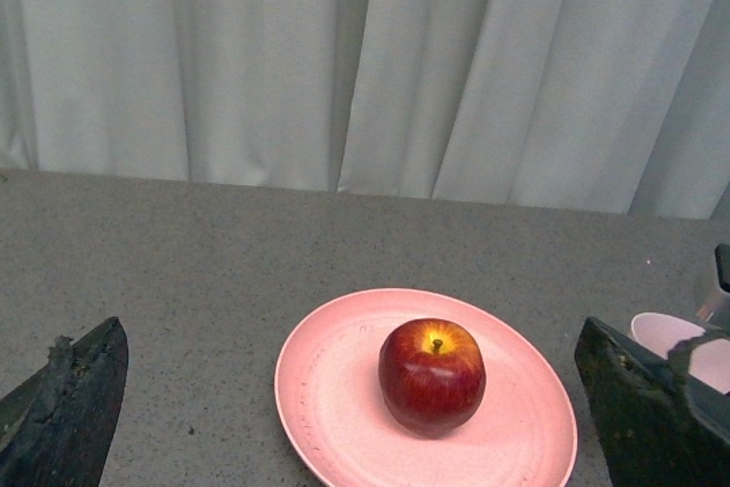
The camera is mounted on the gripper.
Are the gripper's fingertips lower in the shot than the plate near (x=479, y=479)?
No.

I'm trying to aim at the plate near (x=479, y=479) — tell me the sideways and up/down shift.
Correction is 11.8 cm right and 26.8 cm down.

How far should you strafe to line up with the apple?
Estimate: 8.2 cm right.

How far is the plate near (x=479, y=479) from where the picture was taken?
It's about 37.6 cm away.

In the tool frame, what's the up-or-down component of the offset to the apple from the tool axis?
Around 19.5 cm down, I think.

